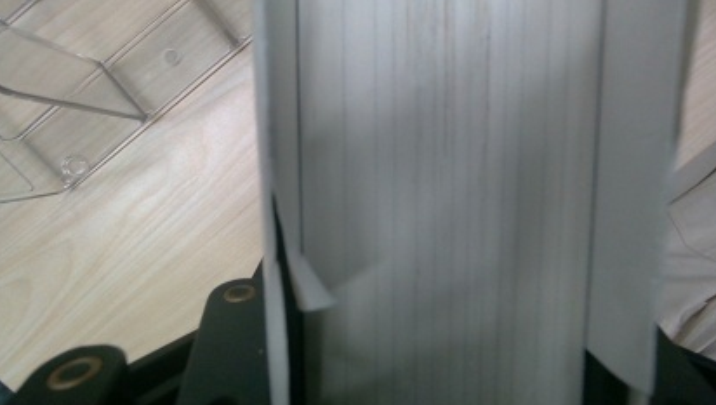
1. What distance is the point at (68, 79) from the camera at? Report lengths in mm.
252
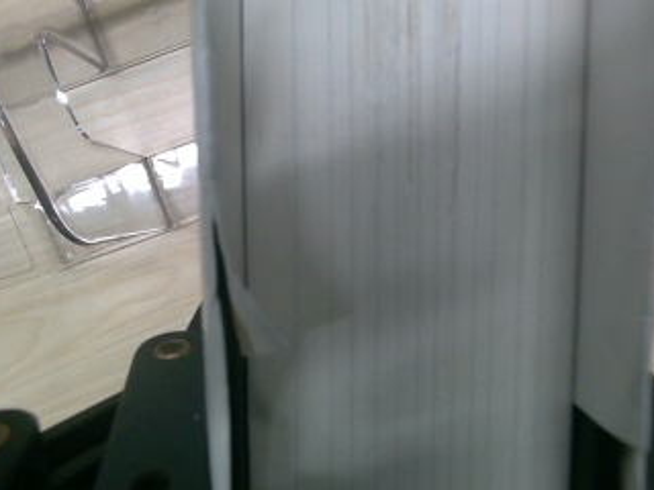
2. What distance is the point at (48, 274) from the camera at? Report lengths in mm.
275
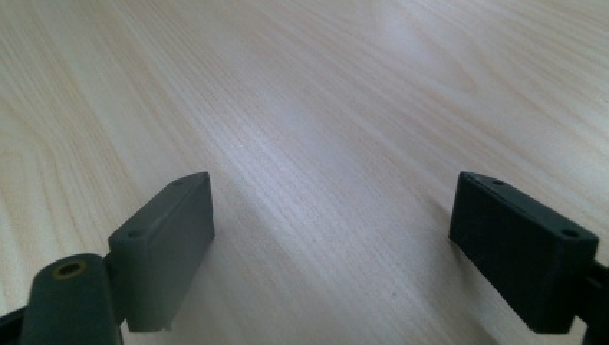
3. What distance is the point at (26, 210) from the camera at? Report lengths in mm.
108
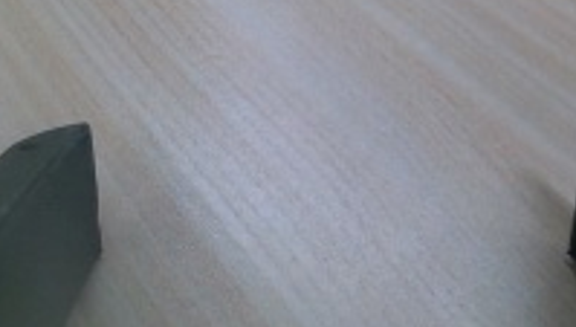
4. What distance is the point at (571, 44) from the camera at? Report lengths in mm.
123
